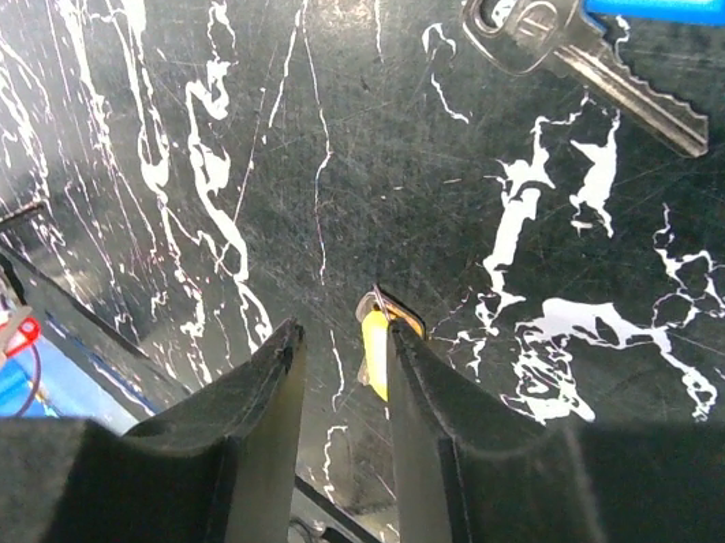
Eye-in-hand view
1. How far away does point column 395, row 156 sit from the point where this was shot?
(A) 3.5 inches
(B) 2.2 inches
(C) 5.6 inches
C
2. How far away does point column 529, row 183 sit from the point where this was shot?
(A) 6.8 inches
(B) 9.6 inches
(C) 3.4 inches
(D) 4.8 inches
D
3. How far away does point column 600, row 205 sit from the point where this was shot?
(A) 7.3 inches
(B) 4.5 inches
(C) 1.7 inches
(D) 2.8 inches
B
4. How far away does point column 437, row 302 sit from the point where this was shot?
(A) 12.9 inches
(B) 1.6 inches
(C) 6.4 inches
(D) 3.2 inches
C
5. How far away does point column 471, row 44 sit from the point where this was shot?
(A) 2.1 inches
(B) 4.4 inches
B
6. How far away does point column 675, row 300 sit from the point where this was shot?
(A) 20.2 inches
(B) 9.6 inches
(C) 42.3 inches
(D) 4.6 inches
D
